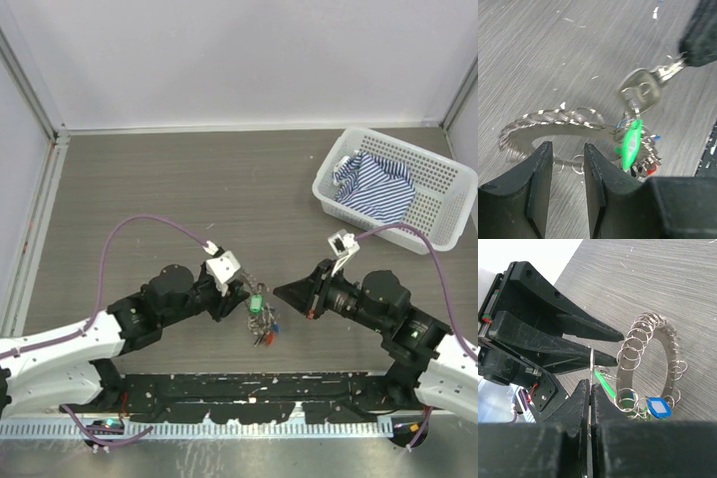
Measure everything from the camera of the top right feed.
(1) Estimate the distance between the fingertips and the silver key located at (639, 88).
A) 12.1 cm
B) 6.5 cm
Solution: B
